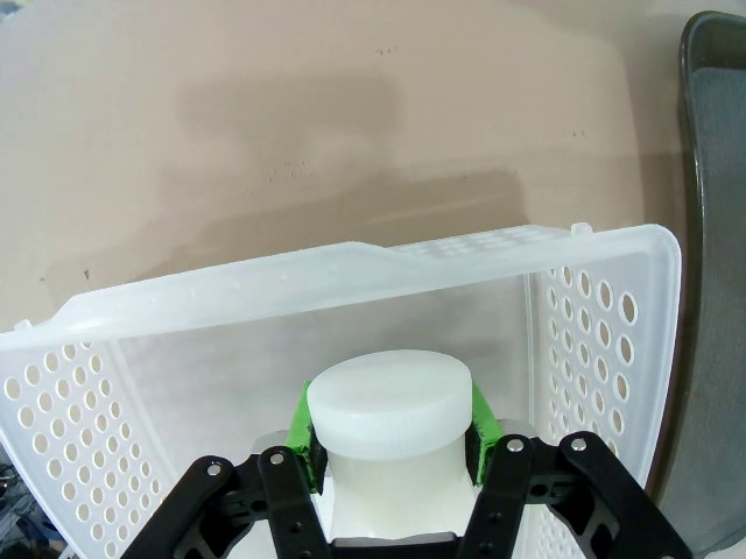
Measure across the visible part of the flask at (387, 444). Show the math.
True span ~ 4.1 cm
Edges: (325, 449), (464, 439)
Span in pixels = sqrt((464 - 325)**2 + (449 - 439)**2) = 139 px
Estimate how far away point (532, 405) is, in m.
0.171
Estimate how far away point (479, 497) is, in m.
0.085
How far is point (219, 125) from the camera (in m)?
0.142
